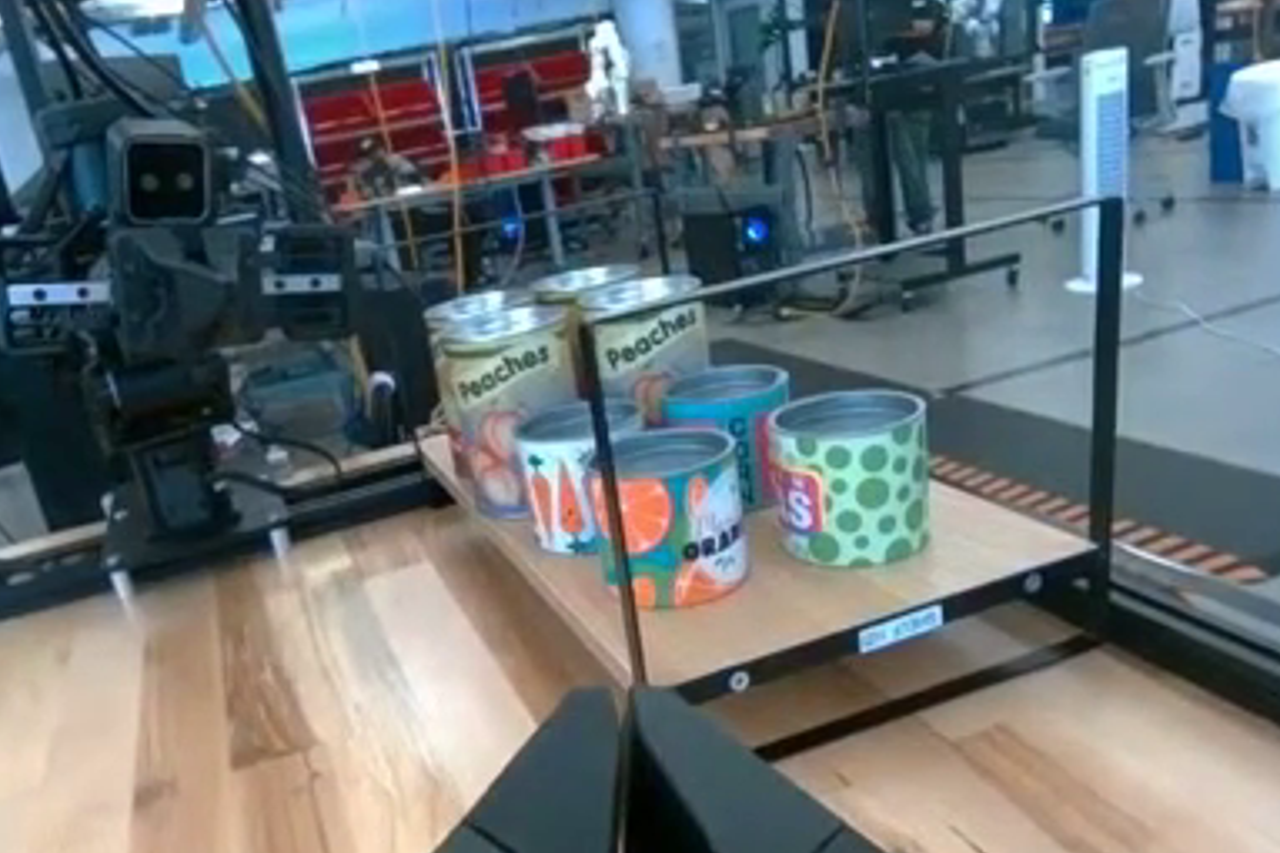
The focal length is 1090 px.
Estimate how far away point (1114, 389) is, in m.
0.409
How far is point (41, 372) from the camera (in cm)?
111.4
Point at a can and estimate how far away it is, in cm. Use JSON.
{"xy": [853, 463], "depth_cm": 43.9}
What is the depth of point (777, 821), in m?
0.074
